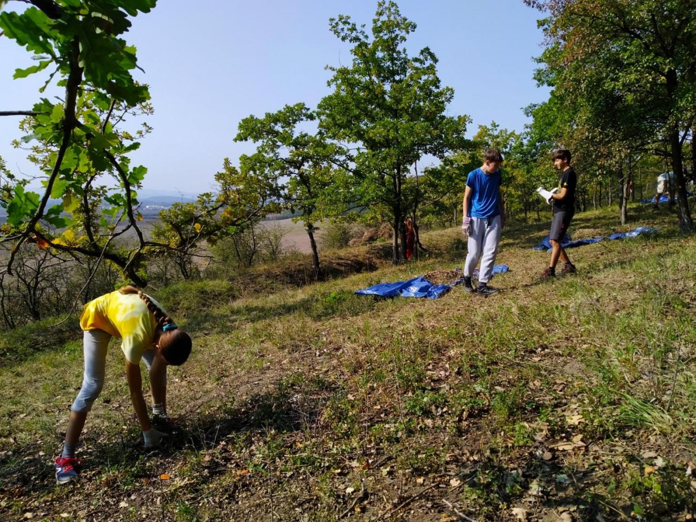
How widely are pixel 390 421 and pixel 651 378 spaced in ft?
5.91

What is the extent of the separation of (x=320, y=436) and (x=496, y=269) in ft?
20.2

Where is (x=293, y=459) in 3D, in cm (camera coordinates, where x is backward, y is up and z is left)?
(-282, -147, 40)

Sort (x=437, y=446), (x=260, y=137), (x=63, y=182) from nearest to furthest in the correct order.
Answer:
(x=63, y=182)
(x=437, y=446)
(x=260, y=137)

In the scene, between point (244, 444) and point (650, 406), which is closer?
point (650, 406)

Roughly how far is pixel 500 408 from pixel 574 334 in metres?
1.33

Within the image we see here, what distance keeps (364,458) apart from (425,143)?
10.9 metres

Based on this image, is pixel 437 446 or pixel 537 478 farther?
pixel 437 446

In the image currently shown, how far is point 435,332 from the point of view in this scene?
14.2 feet

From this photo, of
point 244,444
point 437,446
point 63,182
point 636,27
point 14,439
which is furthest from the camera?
point 636,27

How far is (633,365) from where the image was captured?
8.75 feet

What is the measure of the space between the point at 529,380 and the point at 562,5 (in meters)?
9.21

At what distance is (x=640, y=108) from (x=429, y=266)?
20.3 ft

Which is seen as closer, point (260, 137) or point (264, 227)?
point (260, 137)

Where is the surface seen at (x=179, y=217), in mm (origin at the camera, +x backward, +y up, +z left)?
(-12609, 1433, 5565)

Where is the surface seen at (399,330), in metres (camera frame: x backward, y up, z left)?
(-4.75, -0.86, -0.64)

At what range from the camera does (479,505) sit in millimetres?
2055

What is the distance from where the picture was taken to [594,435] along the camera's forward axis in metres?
2.30

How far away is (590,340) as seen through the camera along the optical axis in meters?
3.30

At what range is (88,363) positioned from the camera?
3.20 metres

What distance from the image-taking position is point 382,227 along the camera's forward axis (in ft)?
81.1

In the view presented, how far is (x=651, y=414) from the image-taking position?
7.30 feet

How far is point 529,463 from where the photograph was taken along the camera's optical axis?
2.25 meters
